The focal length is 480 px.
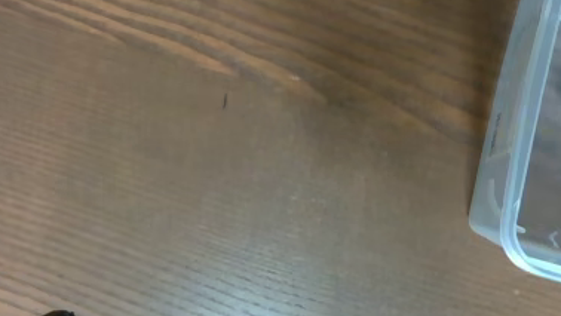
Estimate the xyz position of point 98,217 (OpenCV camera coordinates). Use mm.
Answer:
(-111, 37, 316)

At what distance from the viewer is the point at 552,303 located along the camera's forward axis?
0.920ft

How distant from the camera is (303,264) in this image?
11.79 inches

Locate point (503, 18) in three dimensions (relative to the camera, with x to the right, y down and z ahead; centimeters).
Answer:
(14.6, -9.1, 29.8)

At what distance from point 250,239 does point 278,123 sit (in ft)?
0.24

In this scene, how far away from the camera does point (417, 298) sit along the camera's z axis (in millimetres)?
290

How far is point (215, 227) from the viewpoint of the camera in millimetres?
307

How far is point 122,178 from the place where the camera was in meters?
0.32

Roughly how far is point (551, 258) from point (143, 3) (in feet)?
1.01

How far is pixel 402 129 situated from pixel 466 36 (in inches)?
2.94

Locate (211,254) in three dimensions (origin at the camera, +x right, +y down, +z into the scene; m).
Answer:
(-0.041, 0.060, 0.306)

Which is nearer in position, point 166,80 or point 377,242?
point 377,242

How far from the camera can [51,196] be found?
1.051 feet

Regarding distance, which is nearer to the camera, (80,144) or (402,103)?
(402,103)

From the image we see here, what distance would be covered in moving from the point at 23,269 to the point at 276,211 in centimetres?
16.0

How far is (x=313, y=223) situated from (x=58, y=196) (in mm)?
160

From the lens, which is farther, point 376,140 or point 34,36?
point 34,36

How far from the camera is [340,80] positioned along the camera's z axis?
30.6cm

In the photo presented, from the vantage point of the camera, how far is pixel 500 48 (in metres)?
0.30

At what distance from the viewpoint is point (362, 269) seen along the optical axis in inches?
11.62
